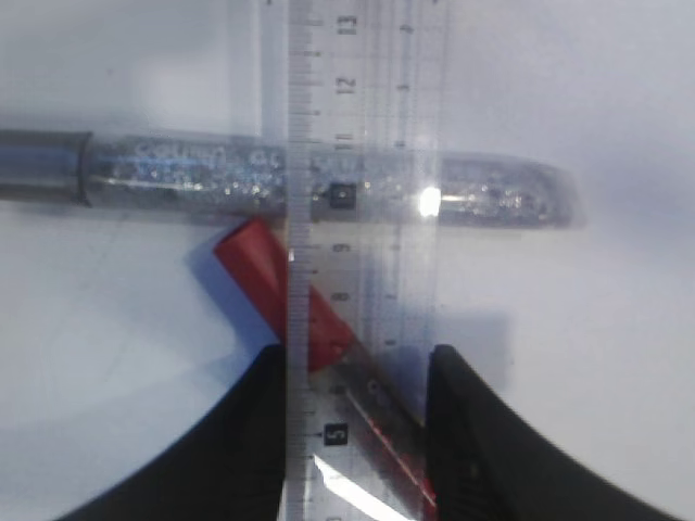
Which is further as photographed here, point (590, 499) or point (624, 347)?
point (624, 347)

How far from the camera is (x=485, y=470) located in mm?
75

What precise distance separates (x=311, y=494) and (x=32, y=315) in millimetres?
72

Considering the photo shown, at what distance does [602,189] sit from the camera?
0.404 feet

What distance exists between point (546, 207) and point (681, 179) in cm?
3.4

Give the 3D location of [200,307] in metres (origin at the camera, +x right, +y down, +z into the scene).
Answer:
(-0.032, 0.014, 0.117)

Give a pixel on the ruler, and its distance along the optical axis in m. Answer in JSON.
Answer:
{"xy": [364, 217], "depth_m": 0.112}

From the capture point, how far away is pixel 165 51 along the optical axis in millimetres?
105

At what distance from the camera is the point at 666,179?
4.91 inches

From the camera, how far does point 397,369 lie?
0.12m

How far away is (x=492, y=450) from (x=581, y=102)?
0.259 ft

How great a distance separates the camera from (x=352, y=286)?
0.378 feet

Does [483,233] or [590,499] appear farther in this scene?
[483,233]

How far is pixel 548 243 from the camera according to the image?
0.12m

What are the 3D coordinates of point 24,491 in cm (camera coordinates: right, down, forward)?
(-7.3, 5.6, 12.2)

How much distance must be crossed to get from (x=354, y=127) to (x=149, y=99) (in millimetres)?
41

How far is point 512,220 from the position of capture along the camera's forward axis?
121 mm

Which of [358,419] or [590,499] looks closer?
[590,499]
